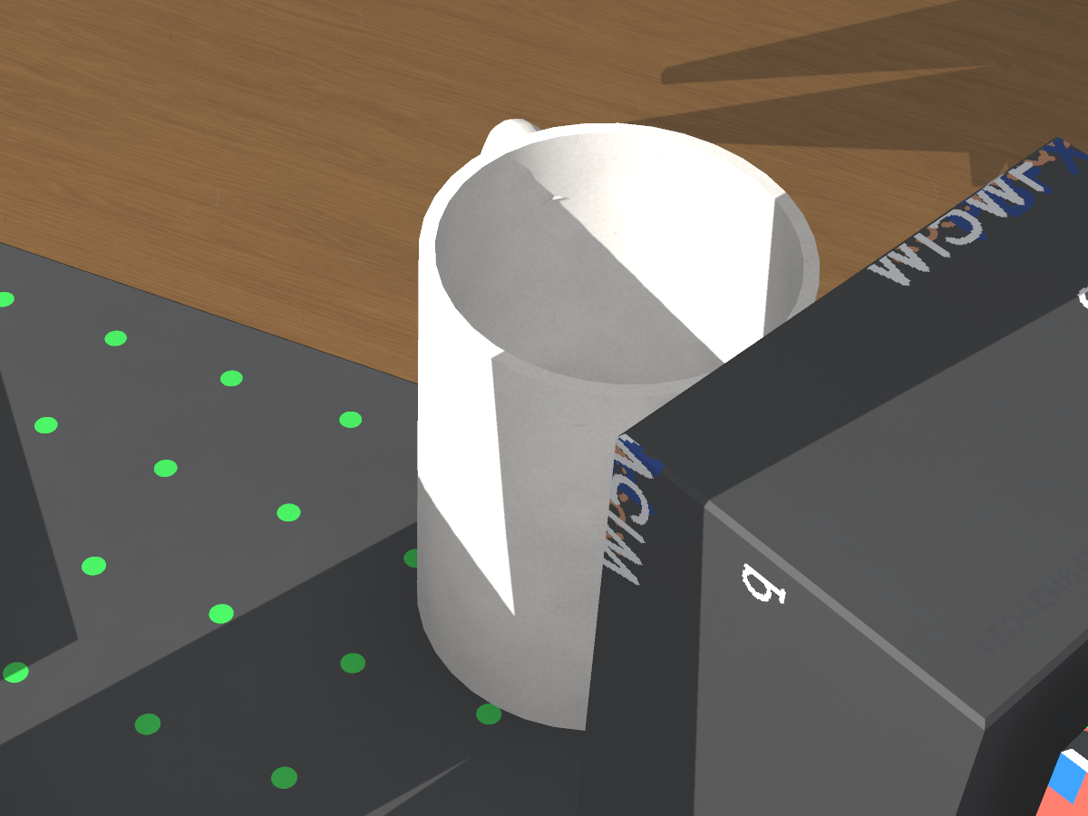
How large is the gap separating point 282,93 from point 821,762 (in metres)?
1.48

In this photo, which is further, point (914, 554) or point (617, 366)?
point (617, 366)

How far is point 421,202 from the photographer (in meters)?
1.63

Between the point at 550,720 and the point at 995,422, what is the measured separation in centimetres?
18.0

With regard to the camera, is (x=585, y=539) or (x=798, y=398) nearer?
(x=798, y=398)

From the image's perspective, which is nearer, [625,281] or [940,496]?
[940,496]

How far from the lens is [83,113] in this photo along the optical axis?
1.69m

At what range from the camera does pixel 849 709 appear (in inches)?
10.71

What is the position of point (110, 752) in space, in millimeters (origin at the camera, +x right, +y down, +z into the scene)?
(-89, 70, 435)

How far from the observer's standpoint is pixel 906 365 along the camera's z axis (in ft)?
0.96

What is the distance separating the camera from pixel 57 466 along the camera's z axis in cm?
48.8

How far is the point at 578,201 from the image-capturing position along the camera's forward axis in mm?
432

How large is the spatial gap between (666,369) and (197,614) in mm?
115

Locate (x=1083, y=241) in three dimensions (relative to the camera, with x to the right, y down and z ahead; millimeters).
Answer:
(79, -24, 312)

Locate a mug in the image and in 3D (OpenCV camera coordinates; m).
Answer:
[587, 302], at (0.009, -0.022, 0.453)

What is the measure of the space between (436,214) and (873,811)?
16.3cm

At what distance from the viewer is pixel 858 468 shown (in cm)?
27.9

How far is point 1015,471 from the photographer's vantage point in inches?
11.02
